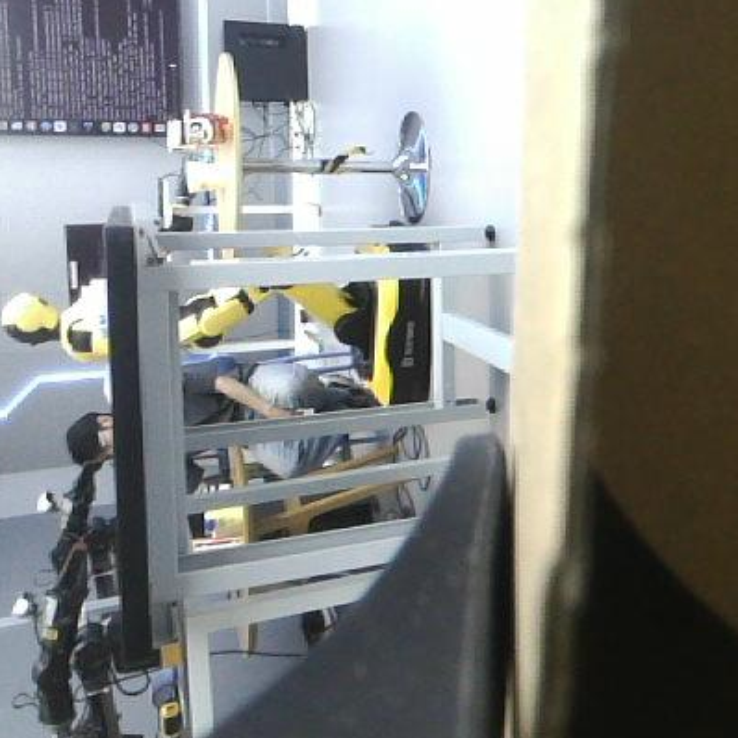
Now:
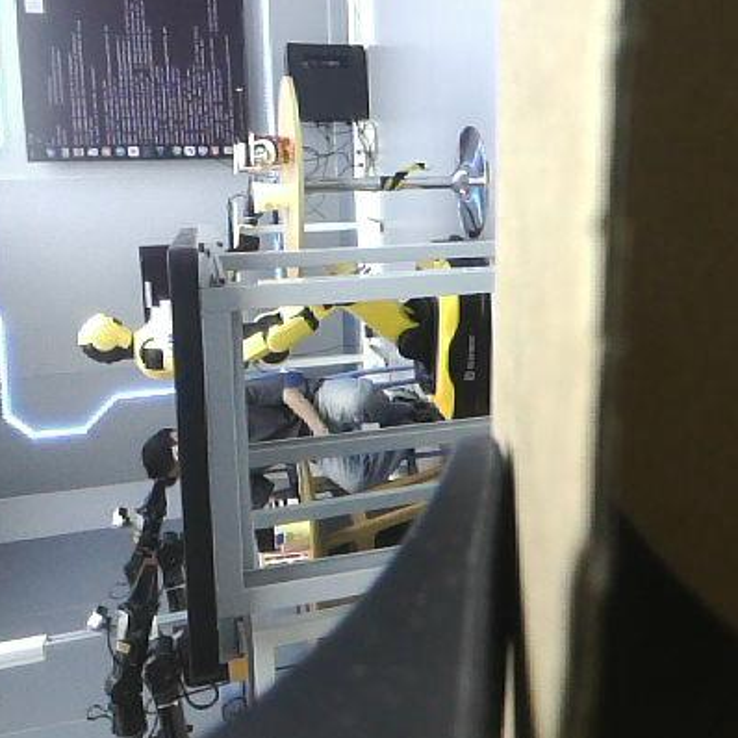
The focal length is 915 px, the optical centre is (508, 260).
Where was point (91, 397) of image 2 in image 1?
[11, 381]
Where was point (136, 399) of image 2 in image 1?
[59, 383]
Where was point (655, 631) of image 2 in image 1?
on the gripper
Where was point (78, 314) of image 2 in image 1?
[2, 293]
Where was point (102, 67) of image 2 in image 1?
[29, 38]
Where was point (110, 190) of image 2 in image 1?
[35, 166]
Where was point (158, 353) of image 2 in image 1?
[86, 335]
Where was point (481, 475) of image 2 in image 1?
on the gripper
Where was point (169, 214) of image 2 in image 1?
[97, 192]
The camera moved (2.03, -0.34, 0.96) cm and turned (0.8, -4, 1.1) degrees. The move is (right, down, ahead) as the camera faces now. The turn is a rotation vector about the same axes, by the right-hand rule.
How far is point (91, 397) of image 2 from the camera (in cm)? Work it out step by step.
Same point in image 1: (11, 381)
Lens distortion: small
Corrected for the turn = (11, 381) rotated by (-0.8, 4, -1.1) degrees = (92, 398)
Disparity in x = 92 - 91 = 1 px, too small to triangulate
Estimated depth: about 583.1 cm
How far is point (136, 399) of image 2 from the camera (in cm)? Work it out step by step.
Same point in image 1: (59, 383)
Lens distortion: small
Corrected for the turn = (59, 383) rotated by (-0.8, 4, -1.1) degrees = (137, 400)
Disparity in x = 137 - 136 = 1 px, too small to triangulate
Estimated depth: about 589.4 cm
